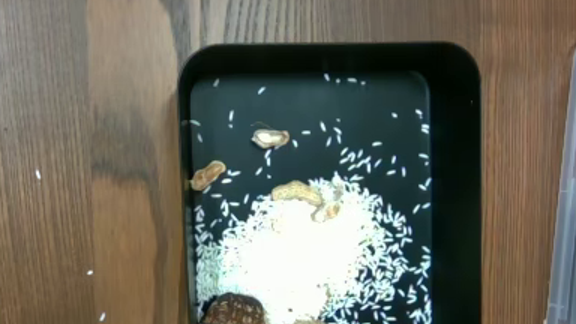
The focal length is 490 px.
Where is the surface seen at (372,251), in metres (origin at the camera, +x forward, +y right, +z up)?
(0.347, 0.057, -0.063)

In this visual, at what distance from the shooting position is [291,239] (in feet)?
1.086

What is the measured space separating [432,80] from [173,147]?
0.182 m

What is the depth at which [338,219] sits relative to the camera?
340mm

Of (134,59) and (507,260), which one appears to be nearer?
(134,59)

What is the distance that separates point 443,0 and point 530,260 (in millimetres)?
199

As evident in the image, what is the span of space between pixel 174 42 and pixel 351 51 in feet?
0.370

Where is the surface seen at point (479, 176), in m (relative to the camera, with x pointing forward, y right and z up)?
(0.325, 0.118, -0.010)

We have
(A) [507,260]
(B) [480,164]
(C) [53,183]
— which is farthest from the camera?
(A) [507,260]

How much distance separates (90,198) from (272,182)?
0.120 meters

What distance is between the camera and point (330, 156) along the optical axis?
339 mm

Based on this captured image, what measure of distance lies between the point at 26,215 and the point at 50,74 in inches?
3.61

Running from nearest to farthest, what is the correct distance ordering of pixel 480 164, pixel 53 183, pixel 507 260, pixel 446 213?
pixel 53 183
pixel 480 164
pixel 446 213
pixel 507 260

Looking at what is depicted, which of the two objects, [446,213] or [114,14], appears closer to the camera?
[114,14]

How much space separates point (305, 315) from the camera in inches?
13.13

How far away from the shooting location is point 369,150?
34.7 cm

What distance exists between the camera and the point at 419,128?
35.7 cm

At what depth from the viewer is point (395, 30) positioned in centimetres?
35.7

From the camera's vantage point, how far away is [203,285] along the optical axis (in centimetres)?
31.6

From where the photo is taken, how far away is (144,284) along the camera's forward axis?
12.19 inches

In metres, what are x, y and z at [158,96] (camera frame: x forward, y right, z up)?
(0.314, -0.085, 0.043)

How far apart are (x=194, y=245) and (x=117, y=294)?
61mm

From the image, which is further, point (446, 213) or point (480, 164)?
point (446, 213)
